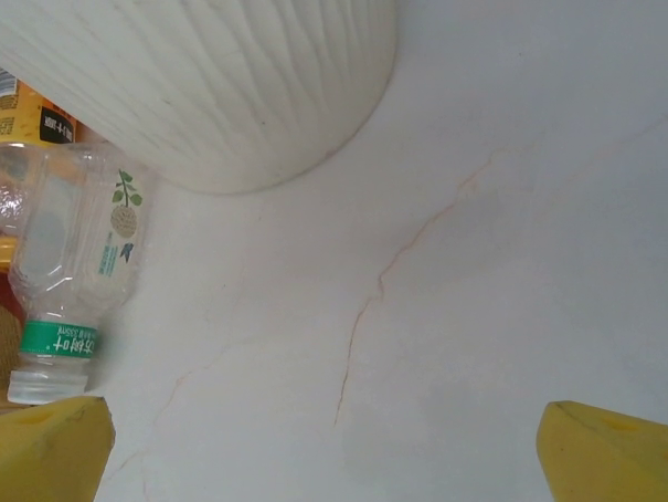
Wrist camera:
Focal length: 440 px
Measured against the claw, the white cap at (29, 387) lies left.
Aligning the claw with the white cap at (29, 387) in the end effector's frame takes 17 cm to the left and 10 cm down.
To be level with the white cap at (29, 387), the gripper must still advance 12 cm.
